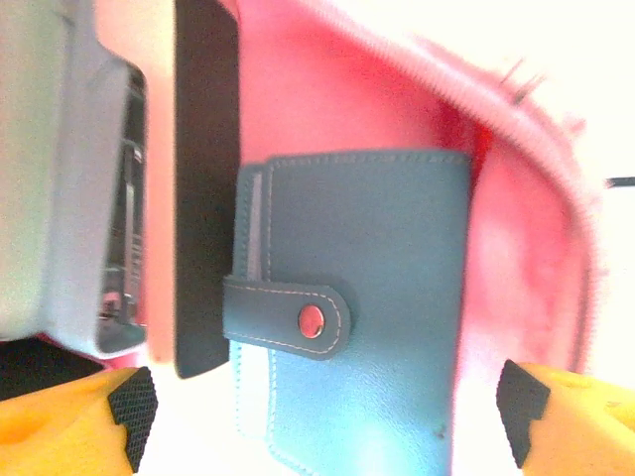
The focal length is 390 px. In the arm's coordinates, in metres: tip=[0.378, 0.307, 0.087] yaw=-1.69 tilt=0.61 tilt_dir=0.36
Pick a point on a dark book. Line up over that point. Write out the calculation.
Dark book: pixel (206, 149)
Going straight down, the gripper lands at: (350, 363)
Error right in the image ≈ -0.051 m
Error up in the image ≈ 0.071 m
Image right, in the arm's axes = (cos(yaw), sin(yaw)) = (cos(-1.69), sin(-1.69)) = (-0.119, -0.993)
Image up, in the arm's axes = (-sin(yaw), cos(yaw)) = (0.993, -0.119)
Move = error right × image right + error up × image up = -0.051 × (-0.119, -0.993) + 0.071 × (0.993, -0.119) = (0.077, 0.042) m
Goal = tip + move = (0.378, 0.307) + (0.077, 0.042) = (0.455, 0.349) m
Length of the move = √(0.077² + 0.042²) = 0.088 m
Lined up before the move (within 0.02 m)? 0.088 ≥ 0.02, so no
